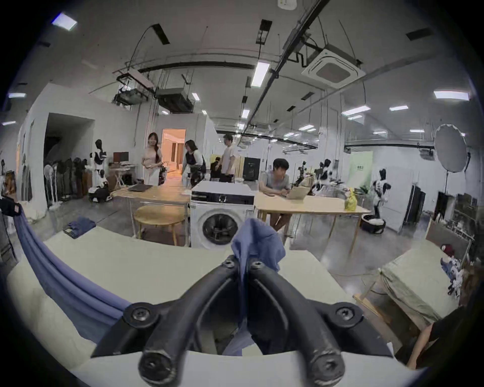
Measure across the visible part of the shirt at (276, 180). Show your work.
Actual span ≈ 45.0 cm
Endpoints: (260, 177), (289, 183)
Span in pixels = √((289 - 260)² + (183 - 177)²) = 30 px
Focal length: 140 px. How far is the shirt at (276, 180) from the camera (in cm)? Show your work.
Depth = focal length · actual span / span in pixels = 140 · 45.0 / 30 = 210.0 cm
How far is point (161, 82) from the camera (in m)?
4.177
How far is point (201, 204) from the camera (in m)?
1.243
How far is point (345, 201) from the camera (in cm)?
154.6
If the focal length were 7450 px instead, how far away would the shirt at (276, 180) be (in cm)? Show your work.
Depth = focal length · actual span / span in pixels = 7450 · 45.0 / 30 = 11175.0 cm
